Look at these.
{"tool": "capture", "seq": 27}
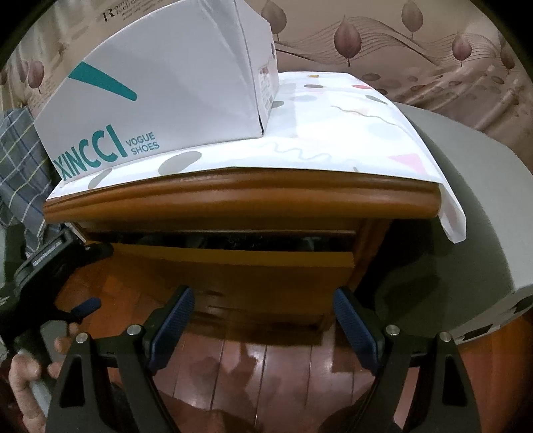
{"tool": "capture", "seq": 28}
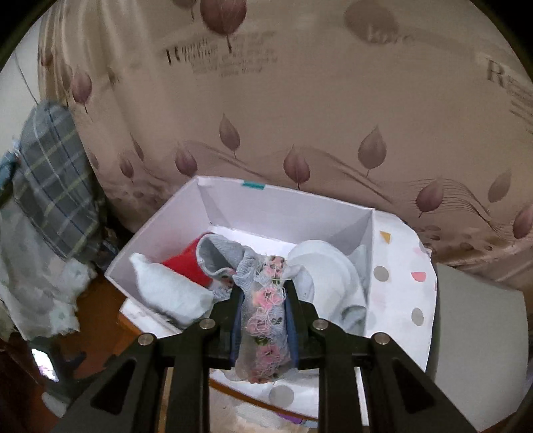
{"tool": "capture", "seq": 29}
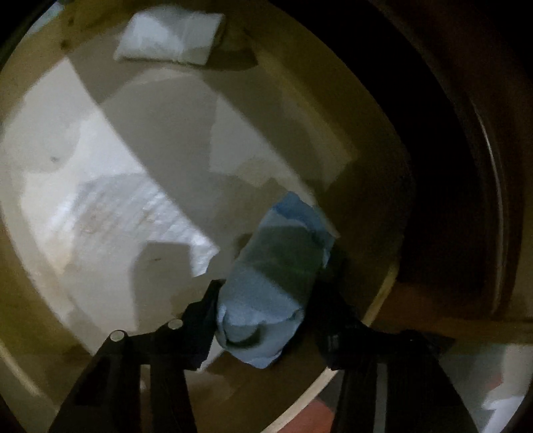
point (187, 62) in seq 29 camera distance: 142 mm.
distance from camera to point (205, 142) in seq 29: 150 mm.
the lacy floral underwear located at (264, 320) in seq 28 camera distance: 98 mm.
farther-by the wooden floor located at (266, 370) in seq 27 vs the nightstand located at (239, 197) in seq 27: 307 mm.
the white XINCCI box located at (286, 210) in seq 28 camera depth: 316 mm.
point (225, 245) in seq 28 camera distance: 139 mm.
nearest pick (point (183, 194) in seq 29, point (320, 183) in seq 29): Point (183, 194) in seq 29.
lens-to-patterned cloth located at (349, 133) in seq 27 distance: 125 mm.
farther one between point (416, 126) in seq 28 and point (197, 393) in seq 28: Point (416, 126) in seq 28.
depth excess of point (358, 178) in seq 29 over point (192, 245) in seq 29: 63 mm.
